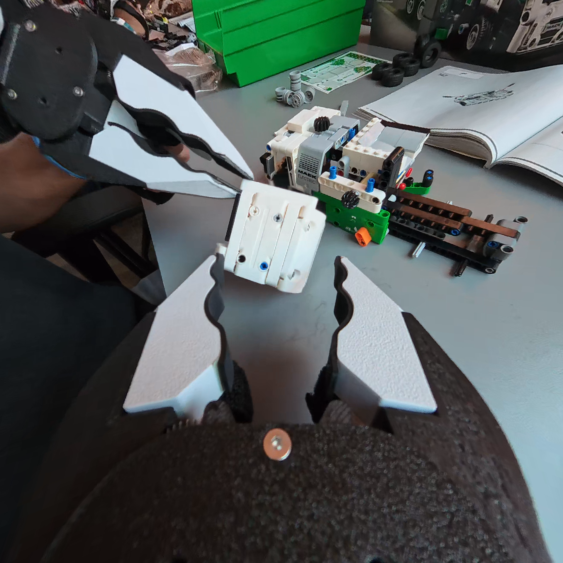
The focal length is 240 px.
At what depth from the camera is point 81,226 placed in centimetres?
35.9

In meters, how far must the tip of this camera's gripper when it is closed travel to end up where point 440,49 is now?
0.466

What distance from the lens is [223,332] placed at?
0.082 meters

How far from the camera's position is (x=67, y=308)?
0.225m

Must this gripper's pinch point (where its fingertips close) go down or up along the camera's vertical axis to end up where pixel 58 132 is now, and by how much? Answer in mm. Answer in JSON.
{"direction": "up", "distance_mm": 78}

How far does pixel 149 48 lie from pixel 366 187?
163 millimetres

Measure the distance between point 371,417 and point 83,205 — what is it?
19.43 inches

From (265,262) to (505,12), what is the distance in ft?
1.566

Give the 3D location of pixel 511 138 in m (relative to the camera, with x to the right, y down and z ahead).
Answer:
(0.226, -0.141, 0.233)

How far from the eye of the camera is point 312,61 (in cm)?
47.0

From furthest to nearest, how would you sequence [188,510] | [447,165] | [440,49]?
[440,49], [447,165], [188,510]

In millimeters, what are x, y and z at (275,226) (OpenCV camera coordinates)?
(-4, -36, 152)

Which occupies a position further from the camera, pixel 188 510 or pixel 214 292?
pixel 214 292

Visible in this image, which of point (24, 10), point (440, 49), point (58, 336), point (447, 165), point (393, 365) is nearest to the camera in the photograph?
point (393, 365)

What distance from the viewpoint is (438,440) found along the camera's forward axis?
0.054 metres

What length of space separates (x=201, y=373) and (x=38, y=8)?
0.231 meters

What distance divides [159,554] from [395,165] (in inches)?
7.75

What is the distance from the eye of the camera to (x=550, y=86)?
9.99 inches

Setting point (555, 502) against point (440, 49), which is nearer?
point (555, 502)

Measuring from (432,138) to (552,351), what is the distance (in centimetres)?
23.4

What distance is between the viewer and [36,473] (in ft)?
0.486

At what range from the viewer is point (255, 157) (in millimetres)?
314

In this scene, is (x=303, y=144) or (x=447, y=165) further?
(x=447, y=165)

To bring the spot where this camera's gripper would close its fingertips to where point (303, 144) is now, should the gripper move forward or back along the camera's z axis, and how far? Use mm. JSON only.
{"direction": "forward", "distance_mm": 42}

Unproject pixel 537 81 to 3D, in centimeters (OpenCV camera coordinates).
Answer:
(28.6, -22.3, 26.4)

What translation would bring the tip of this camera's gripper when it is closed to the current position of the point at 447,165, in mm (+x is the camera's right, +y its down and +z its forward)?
(175, -107, 96)

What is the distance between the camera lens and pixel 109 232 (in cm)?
62.6
